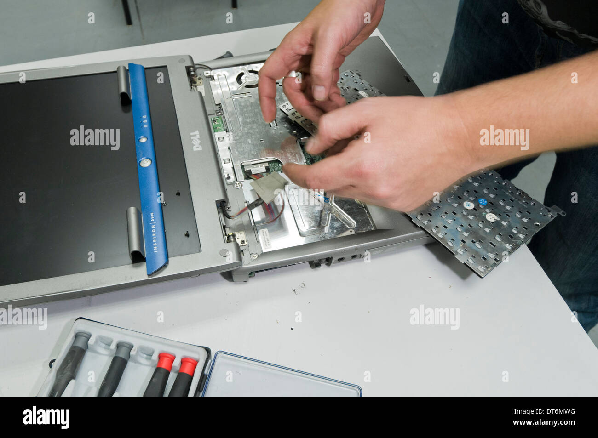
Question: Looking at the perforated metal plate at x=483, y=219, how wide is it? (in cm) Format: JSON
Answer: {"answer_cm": 11.9}

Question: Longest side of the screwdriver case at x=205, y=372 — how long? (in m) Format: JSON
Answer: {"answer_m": 0.318}

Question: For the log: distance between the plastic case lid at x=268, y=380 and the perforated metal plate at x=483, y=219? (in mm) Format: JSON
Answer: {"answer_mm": 305}

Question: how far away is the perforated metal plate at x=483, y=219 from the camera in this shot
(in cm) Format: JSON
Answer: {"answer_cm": 68.3}

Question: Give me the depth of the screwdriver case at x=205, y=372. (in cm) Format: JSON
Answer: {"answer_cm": 61.6}

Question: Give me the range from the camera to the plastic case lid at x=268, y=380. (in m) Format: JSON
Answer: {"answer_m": 0.617}

